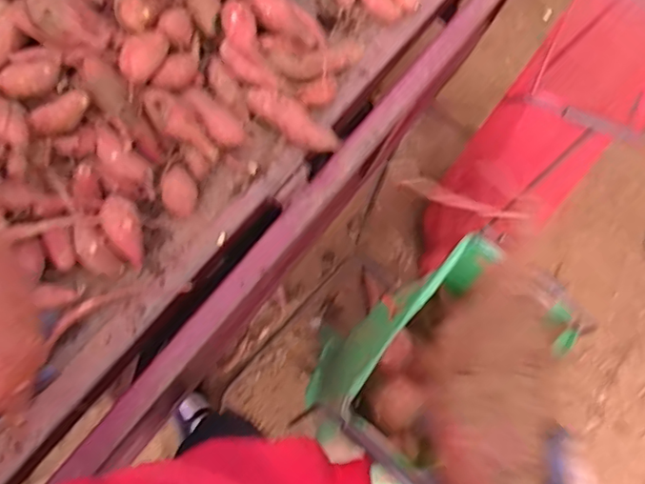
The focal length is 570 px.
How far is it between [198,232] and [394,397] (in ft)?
1.257

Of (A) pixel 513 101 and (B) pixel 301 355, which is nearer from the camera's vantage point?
(A) pixel 513 101

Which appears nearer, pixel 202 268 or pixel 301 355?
pixel 202 268

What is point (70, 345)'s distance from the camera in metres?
0.702

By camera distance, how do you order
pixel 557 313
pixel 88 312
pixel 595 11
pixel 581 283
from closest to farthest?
1. pixel 88 312
2. pixel 557 313
3. pixel 595 11
4. pixel 581 283

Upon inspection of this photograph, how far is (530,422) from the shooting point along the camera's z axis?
37.6cm

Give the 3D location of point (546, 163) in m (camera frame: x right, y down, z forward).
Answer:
(0.399, -0.140, 1.015)

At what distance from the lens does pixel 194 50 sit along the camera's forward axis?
809 millimetres

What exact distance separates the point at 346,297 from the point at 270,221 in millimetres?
677

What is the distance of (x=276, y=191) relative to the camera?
81.7cm

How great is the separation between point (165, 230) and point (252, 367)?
68.1 centimetres

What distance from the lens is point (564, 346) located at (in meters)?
0.795

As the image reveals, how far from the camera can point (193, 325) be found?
0.773 m

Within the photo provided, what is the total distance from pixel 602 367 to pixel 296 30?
1.206 metres

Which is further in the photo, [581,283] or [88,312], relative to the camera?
[581,283]

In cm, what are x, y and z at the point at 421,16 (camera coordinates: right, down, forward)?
(16.5, -37.6, 95.0)

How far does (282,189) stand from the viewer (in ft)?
2.706

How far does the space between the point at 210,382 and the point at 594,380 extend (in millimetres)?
993

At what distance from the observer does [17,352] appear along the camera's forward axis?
40.6 centimetres

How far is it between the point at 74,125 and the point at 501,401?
2.041ft

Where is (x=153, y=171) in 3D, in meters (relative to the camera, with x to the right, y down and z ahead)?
(-0.234, -0.097, 0.790)

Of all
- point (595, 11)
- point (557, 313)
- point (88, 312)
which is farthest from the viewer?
point (595, 11)

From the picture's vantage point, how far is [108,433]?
713mm
